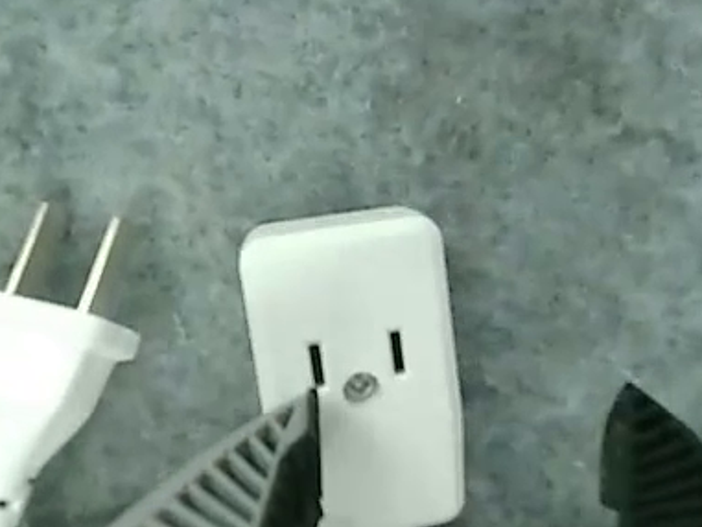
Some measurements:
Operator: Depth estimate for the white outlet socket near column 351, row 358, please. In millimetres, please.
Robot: 133
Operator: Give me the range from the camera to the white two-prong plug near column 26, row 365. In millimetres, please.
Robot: 126
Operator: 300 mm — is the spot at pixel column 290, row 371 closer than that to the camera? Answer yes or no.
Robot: Yes.
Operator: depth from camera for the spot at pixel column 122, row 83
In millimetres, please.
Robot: 129
